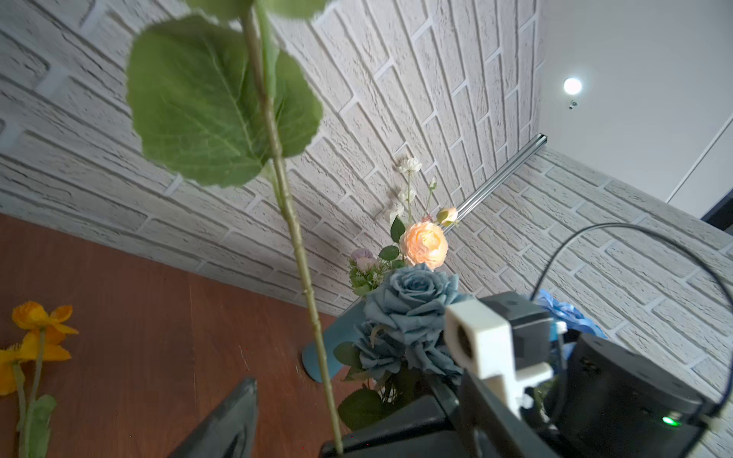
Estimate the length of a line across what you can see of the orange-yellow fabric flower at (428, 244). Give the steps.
True size ~ 7.6 cm
Opposite edges: (400, 239), (447, 248)
Apparent size = sqrt((447 - 400)**2 + (248 - 239)**2) = 48 px
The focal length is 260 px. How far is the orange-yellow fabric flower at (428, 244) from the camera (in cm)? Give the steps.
Distance = focal length * true size / apparent size = 260 * 7.6 / 48 = 41.2 cm
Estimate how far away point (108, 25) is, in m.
0.32
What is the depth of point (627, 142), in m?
0.65
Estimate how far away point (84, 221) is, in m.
0.43
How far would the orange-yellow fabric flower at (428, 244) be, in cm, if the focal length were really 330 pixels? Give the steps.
Distance = focal length * true size / apparent size = 330 * 7.6 / 48 = 52.2 cm
